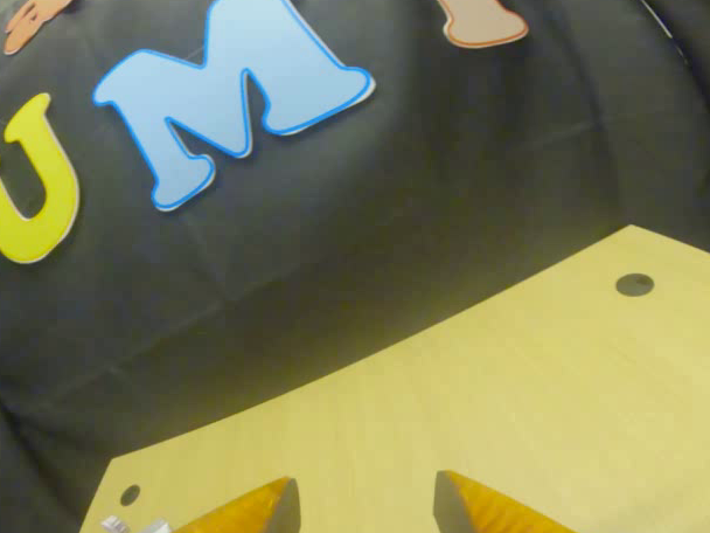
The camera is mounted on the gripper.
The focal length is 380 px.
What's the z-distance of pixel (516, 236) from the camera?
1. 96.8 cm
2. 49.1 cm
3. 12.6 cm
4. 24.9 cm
2
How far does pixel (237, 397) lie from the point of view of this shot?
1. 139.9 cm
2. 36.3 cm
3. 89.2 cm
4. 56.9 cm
4
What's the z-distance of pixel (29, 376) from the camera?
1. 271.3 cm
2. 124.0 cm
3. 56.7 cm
3
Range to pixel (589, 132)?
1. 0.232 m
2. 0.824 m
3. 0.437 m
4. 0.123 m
3
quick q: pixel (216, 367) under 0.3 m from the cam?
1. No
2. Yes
1
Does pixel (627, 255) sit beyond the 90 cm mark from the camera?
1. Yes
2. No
2
